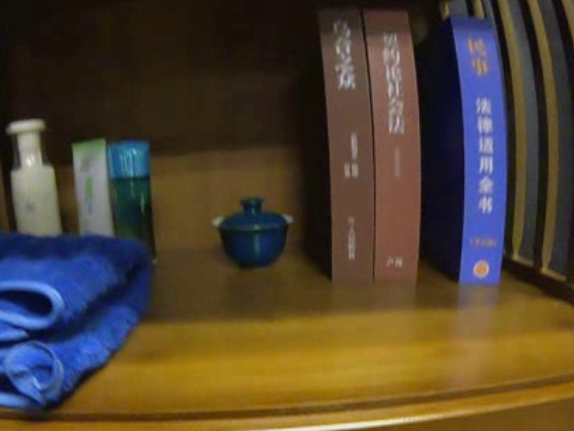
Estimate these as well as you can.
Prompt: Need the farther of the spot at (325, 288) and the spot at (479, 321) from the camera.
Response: spot at (325, 288)

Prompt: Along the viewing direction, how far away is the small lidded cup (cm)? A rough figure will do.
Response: 40

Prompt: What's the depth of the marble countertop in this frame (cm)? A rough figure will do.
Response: marble countertop not visible

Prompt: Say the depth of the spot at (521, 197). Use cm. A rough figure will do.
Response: 39

